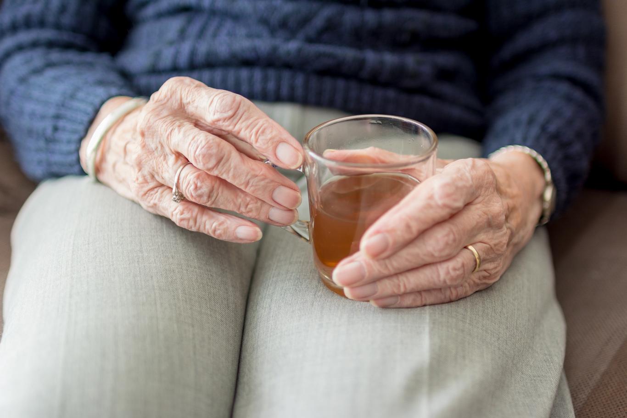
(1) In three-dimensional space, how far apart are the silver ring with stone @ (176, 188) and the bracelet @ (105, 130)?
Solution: About 9.2 cm, straight-line.
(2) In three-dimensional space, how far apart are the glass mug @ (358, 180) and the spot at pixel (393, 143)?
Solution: About 5.1 cm, straight-line.
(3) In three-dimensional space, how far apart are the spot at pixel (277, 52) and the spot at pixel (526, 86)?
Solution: About 20.7 cm, straight-line.
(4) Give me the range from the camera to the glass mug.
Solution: Maybe 39.5 cm.
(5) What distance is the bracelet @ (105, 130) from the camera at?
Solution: About 50.6 cm from the camera.
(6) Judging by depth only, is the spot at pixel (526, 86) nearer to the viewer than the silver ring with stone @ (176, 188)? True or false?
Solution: False.
